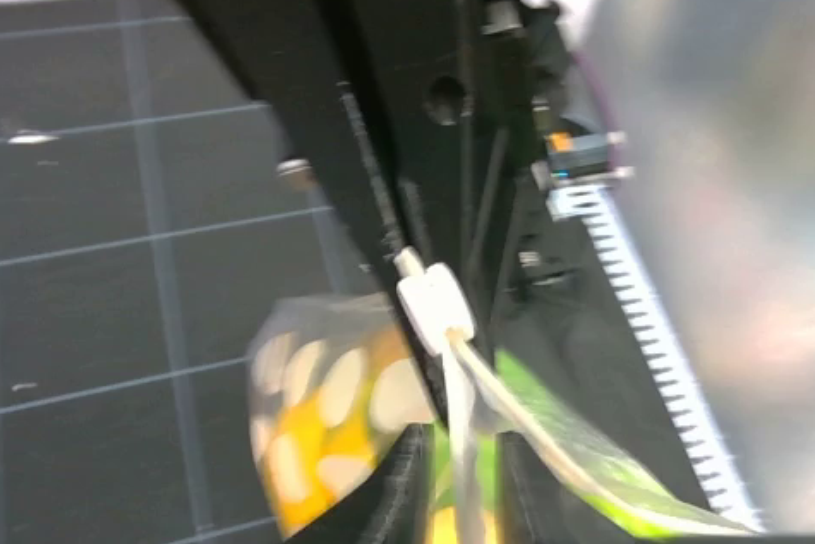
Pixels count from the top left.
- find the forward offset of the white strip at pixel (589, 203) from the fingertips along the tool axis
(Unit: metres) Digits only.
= 0.34
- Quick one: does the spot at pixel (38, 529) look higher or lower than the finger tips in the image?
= lower
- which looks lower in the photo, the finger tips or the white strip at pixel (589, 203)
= the finger tips
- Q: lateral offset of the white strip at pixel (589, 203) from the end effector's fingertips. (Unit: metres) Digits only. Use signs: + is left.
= -0.09
